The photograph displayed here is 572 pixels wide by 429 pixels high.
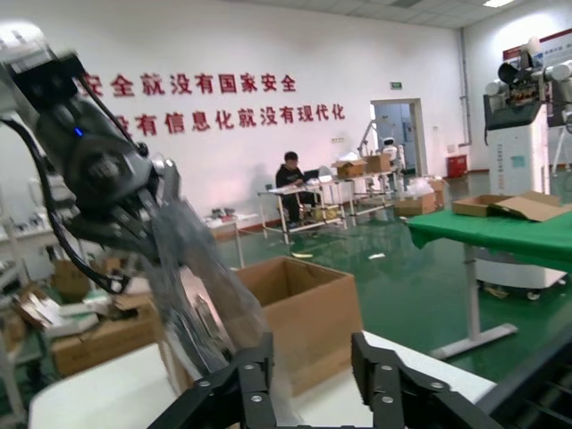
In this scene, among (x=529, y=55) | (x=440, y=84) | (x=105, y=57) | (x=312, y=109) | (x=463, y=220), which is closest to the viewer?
(x=463, y=220)

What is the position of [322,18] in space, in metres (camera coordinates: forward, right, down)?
(5.737, 0.564, -3.274)

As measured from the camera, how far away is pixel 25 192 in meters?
3.868

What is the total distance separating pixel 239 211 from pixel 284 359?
476.2cm

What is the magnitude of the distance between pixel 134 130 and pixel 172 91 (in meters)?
0.735

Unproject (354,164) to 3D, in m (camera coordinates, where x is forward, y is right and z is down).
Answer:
(4.838, 0.915, -0.726)

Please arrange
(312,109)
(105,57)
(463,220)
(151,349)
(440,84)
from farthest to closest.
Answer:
(440,84) > (312,109) > (105,57) > (463,220) > (151,349)

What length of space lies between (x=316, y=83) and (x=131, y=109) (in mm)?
2901

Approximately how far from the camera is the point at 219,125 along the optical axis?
5.050m

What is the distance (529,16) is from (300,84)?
399.6 cm

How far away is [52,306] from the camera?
1905mm

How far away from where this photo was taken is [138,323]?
176.7 centimetres

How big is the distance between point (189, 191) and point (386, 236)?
106.70 inches

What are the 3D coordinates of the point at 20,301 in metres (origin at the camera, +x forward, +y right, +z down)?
(1.798, -1.391, 0.442)

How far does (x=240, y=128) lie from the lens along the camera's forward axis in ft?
17.061

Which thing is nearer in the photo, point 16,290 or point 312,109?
point 16,290

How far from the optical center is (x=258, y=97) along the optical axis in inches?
208.74

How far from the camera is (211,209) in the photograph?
504.9 cm

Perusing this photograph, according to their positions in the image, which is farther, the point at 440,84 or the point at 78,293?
the point at 440,84

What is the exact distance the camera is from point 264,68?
531.6 cm

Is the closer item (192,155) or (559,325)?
(559,325)

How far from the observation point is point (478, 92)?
6.703 meters

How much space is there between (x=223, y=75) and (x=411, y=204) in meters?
3.237
